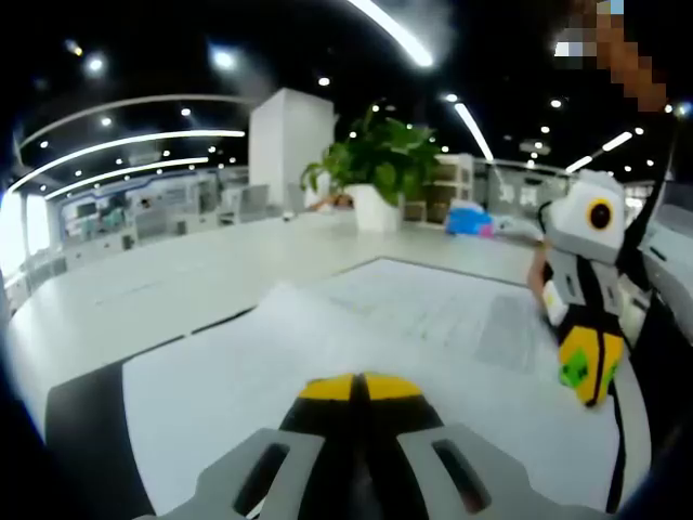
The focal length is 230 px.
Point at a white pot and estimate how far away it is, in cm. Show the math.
Location: (376, 216)
Opposite edges: (354, 206), (402, 211)
Size in the image = √((402 - 354)² + (211 - 206)²) = 48 px
Real size ≈ 14.0 cm
Distance = focal length × real size / size in the image = 230 × 14.0 / 48 = 67.1 cm
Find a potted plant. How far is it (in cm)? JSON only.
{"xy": [383, 165], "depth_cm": 51.4}
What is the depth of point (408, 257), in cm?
38.6
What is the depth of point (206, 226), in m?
2.226
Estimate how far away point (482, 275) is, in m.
0.293
